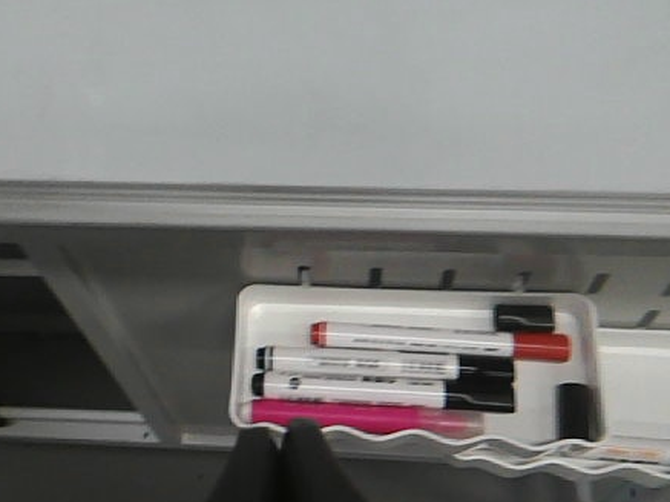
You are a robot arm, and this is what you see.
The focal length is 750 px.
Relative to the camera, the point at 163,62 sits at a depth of 28cm.
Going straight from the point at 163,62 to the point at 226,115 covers 3cm.
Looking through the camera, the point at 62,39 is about 27cm away.
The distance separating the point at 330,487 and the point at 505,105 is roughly 21cm.
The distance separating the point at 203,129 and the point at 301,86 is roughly 4cm.
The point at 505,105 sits 28cm from the camera.
